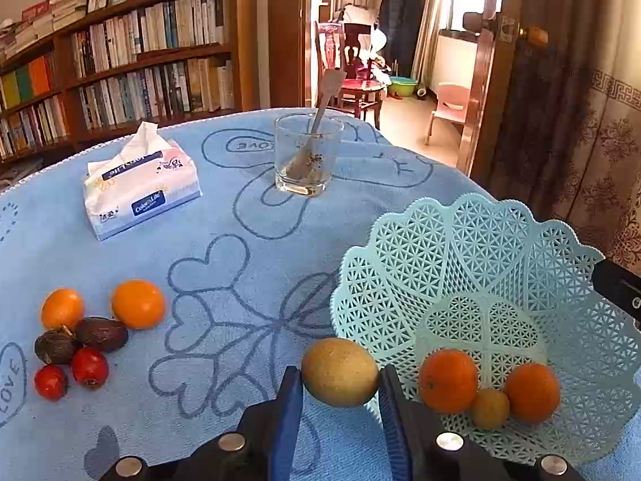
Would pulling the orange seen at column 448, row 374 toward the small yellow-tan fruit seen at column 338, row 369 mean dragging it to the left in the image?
yes

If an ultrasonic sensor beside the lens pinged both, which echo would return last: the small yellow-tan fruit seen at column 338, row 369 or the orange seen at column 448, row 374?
the orange

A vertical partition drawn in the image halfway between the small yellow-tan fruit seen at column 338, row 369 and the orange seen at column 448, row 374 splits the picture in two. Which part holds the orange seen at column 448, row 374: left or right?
right

